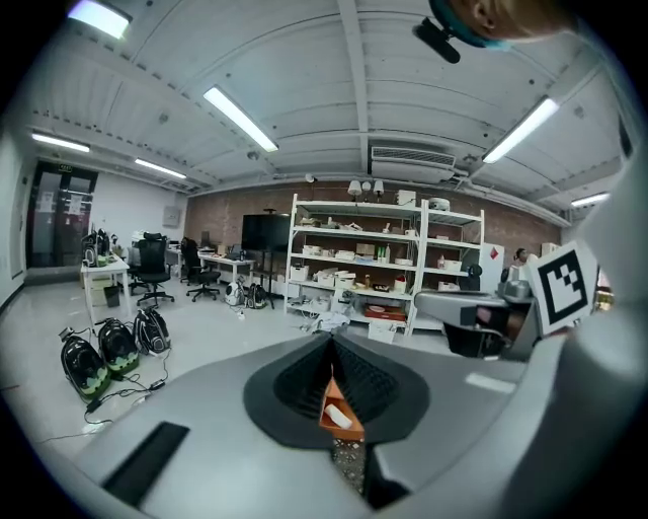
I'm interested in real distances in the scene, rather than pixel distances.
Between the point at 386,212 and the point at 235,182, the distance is 12.4ft.
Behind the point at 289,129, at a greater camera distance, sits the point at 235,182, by 5.2ft.
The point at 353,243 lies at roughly 9.2ft from the camera.
